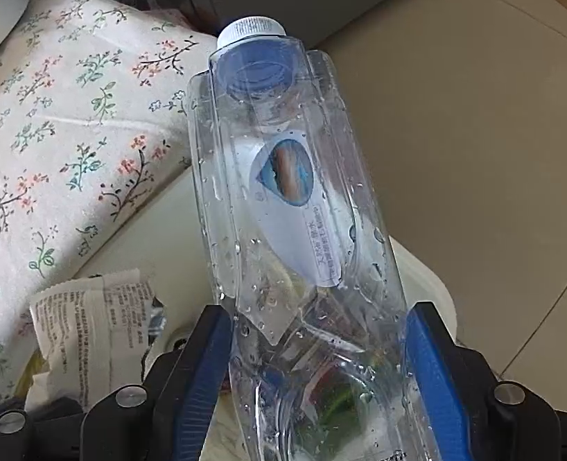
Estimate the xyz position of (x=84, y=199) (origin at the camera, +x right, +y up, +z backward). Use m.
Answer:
(-0.130, 0.019, -0.258)

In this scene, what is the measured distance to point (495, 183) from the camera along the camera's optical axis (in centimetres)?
53.2

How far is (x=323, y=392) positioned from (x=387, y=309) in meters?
0.031

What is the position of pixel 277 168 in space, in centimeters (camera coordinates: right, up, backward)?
(-0.2, 2.0, -13.8)

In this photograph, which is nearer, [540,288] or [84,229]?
[84,229]

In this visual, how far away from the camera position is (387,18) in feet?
2.285

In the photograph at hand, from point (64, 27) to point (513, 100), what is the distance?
0.632 metres

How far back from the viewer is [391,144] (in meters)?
0.587

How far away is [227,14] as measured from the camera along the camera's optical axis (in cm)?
48.8

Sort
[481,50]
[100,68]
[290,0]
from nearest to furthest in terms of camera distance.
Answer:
[100,68]
[290,0]
[481,50]

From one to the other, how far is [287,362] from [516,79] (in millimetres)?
669

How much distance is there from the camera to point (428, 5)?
696 millimetres

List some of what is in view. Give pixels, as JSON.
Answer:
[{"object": "empty clear plastic bottle", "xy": [289, 202]}]

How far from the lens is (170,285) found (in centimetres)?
35.3

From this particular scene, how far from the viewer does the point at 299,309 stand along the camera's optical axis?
0.404 feet

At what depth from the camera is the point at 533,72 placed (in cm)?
59.3

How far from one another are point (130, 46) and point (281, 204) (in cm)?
27.2

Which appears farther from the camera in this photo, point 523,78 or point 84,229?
point 523,78
